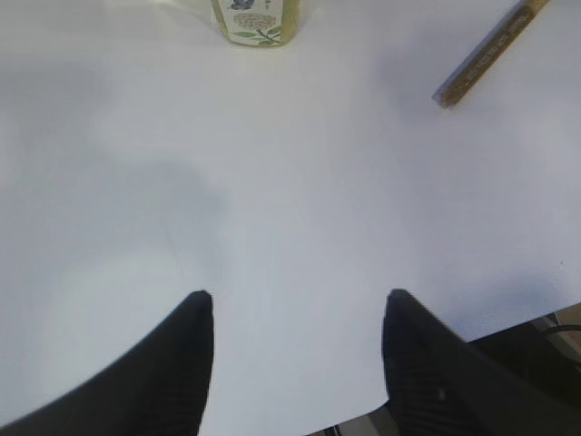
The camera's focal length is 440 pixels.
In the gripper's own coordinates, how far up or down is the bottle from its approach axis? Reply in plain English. 78 millimeters up in the wrist view.
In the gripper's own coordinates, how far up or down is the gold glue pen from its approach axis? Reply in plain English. 47 millimeters up in the wrist view.
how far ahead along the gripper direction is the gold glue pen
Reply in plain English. 251 millimeters forward.
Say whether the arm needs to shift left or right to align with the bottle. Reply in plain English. Should be left.
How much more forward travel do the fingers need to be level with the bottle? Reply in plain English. About 216 millimeters.
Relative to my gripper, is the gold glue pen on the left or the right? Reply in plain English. Right, no doubt.
